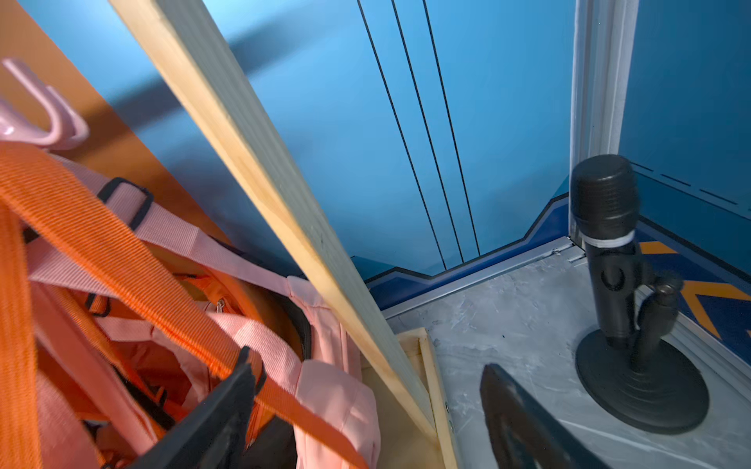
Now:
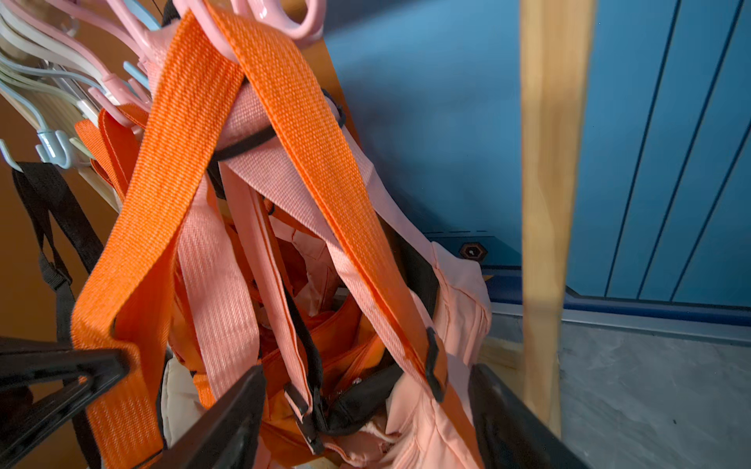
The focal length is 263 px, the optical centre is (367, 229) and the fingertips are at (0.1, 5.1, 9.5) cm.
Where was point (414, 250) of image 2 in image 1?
[266, 289]
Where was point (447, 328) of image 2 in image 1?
[318, 343]
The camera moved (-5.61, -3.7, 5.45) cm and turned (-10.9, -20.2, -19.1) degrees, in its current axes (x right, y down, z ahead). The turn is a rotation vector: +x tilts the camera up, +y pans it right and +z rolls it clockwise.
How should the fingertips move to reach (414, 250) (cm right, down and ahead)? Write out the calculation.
Match in image 1: (266, 289)
Lens distortion: small
With the camera's turn undone = (266, 289) rotated by (10.9, 20.2, 19.1) degrees = (358, 218)
Disparity in x = 358 - 414 = -56 px
Pixels from centre = 358 - 367 = -9 px
Depth = (focal length · move right - pixels from centre · move ahead) / disparity = (263 · (-5.61) - (-9) · 5.45) / (-56) = (-1475.43 - (-49.05)) / (-56) = -1426.38 / (-56) = 25.5 cm
Right of the camera = (x - centre x) · depth / focal length = (414 - 367) · 25.5 / 263 = 4.6 cm
Down from the camera = (y - centre y) · depth / focal length = (250 - 229) · 25.5 / 263 = 2.0 cm
From the fingertips = (right, down, depth) - fingertips = (4.6, 2.0, 25.5) - (0.1, 5.1, 9.5) = (4.5, -3.1, 16.0) cm
Would closing now pinch that exact spot? no
